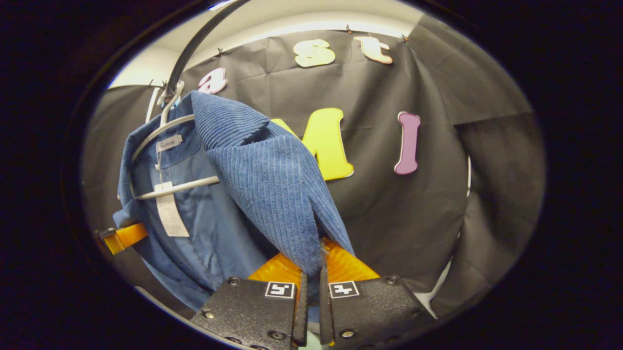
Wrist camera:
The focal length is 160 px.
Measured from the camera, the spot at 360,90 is 21.0 inches away.
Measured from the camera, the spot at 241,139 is 4.3 inches away.
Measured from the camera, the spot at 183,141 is 5.9 inches away.
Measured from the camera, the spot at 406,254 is 25.4 inches away.
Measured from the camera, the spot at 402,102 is 21.1 inches away.
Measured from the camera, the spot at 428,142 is 21.9 inches away.
